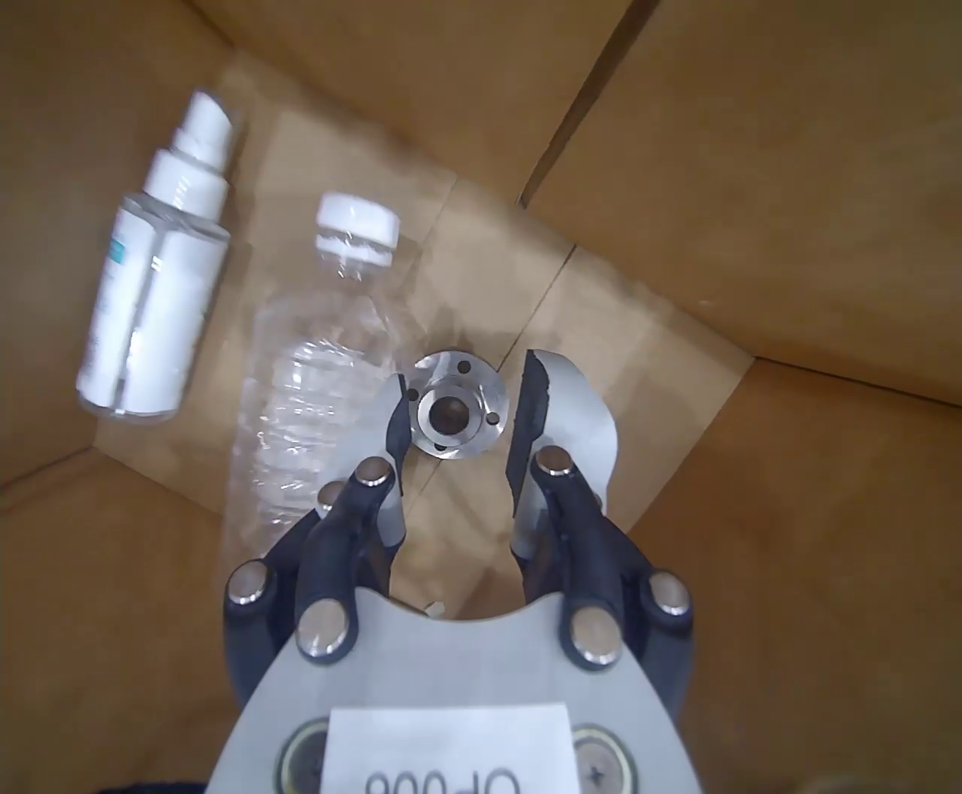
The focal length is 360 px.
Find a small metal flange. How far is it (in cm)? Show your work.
Position in the image: (451, 414)
Endpoints: (452, 350), (464, 457)
Span in pixels = √((464 - 452)² + (457 - 350)²) = 108 px
True span ≈ 5.4 cm
Depth = focal length · true span / span in pixels = 360 · 5.4 / 108 = 18.0 cm
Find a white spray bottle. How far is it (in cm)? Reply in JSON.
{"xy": [154, 301], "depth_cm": 14.3}
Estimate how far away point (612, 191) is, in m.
0.105
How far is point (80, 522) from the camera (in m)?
0.154
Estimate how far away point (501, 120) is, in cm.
10.0
